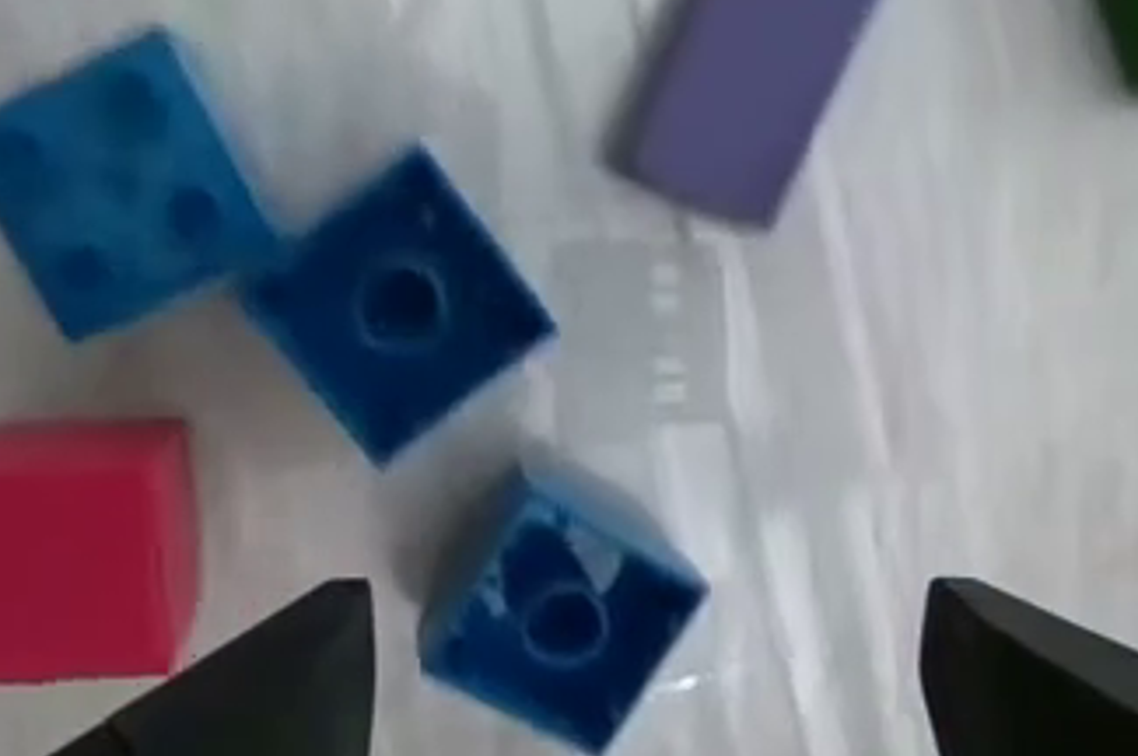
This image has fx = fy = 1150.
- Could you tell me whether the blue four-stud square block seen at (x=99, y=166) would fit into a gap 7 cm wide?
- Yep.
- Determine the distance from the blue four-stud square block seen at (x=99, y=166) to the purple bar seen at (x=716, y=138).
- 8.7 cm.
- Depth estimate for the blue four-stud square block seen at (x=99, y=166), please.
- 15.2 cm.
- depth from camera for the purple bar seen at (x=716, y=138)
- 17.0 cm.
